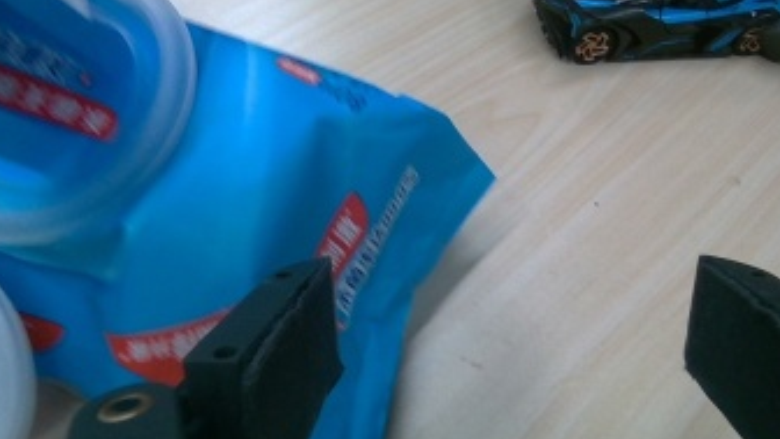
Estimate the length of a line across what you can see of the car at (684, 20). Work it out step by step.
Real span ≈ 12.2 cm
Edges: (539, 20), (776, 20)
Span in pixels = 776 − 539 = 237 px
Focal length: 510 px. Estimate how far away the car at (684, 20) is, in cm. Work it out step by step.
Distance from the camera = focal length × real span ÷ span in pixels = 510 × 12.2 ÷ 237 = 26.3 cm
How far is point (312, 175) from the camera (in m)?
0.131
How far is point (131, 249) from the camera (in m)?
0.120
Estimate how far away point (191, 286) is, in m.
0.120
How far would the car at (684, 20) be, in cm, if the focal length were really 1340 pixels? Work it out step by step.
Distance from the camera = focal length × real span ÷ span in pixels = 1340 × 12.2 ÷ 237 = 69.0 cm
